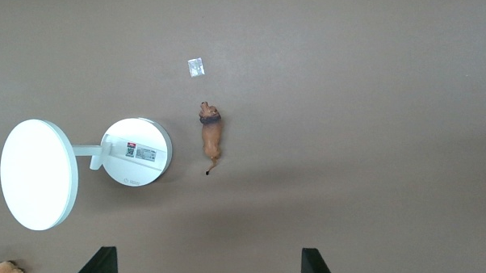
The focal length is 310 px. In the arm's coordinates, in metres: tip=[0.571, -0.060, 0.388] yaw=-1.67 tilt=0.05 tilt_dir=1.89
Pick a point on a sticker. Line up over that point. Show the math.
Sticker: pixel (131, 145)
Spot straight below the gripper: (235, 147)
Error right in the image ≈ -0.175 m
Error up in the image ≈ 0.009 m
Image right, in the arm's axes = (cos(yaw), sin(yaw)) = (cos(-1.67), sin(-1.67)) = (-0.099, -0.995)
Image up, in the arm's axes = (-sin(yaw), cos(yaw)) = (0.995, -0.099)
Move = error right × image right + error up × image up = -0.175 × (-0.099, -0.995) + 0.009 × (0.995, -0.099) = (0.026, 0.173) m
Target = tip + move = (0.571, -0.060) + (0.026, 0.173) = (0.597, 0.113) m
Distance to move = √(0.026² + 0.173²) = 0.175 m
Lined up already (within 0.02 m)? 0.175 ≥ 0.02, so no
